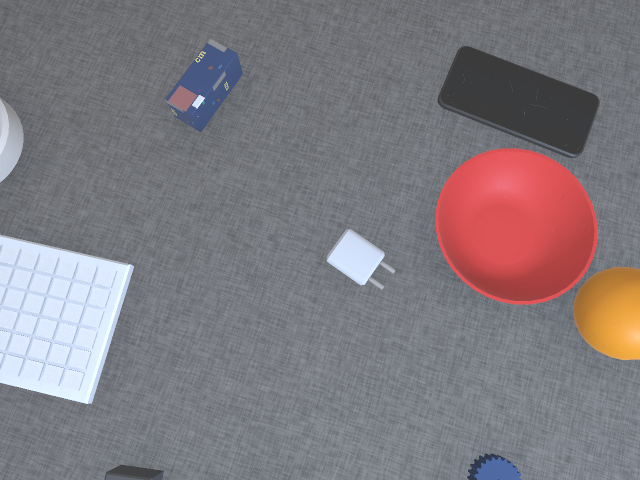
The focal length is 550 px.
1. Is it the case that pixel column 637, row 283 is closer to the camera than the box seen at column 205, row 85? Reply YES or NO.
YES
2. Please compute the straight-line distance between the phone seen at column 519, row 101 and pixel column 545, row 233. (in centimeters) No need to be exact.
The distance separating the phone seen at column 519, row 101 and pixel column 545, row 233 is roughly 14 cm.
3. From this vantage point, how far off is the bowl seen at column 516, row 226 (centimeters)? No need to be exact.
The distance between the lens and the bowl seen at column 516, row 226 is 54 cm.
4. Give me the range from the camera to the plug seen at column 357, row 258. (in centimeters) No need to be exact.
From the look of it, the plug seen at column 357, row 258 is 52 cm from the camera.
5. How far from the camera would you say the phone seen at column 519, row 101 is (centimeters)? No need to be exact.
The camera sees the phone seen at column 519, row 101 at a depth of 56 cm.
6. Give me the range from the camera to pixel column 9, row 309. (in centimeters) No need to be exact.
Pixel column 9, row 309 has a depth from the camera of 51 cm.
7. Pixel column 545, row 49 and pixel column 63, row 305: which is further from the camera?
Between pixel column 63, row 305 and pixel column 545, row 49, the one that lies farther from the camera is pixel column 545, row 49.
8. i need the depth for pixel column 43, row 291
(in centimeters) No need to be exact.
The distance between the lens and pixel column 43, row 291 is 51 cm.
